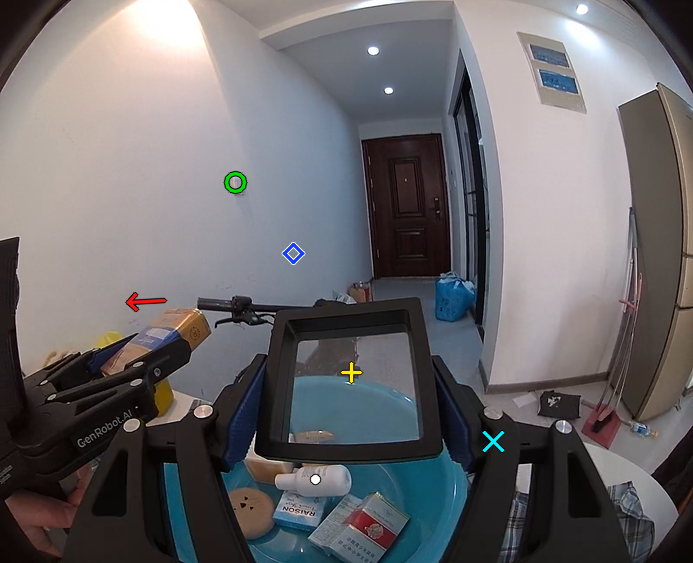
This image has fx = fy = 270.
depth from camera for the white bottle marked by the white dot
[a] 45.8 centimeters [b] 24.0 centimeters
[b] 24.0 centimeters
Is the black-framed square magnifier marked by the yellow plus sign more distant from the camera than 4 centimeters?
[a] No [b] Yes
[b] Yes
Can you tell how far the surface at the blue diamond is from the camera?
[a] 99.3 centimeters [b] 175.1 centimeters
[b] 175.1 centimeters
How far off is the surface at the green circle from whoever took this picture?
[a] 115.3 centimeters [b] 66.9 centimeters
[a] 115.3 centimeters
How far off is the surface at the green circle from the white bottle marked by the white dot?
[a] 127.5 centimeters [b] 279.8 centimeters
[a] 127.5 centimeters
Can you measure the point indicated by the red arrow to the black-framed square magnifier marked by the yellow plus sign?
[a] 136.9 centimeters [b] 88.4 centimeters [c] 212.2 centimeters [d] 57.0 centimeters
[b] 88.4 centimeters
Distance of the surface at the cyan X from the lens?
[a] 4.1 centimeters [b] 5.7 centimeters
[b] 5.7 centimeters
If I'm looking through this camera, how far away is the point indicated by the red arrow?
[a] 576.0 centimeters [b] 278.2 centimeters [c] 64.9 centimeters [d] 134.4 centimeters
[c] 64.9 centimeters
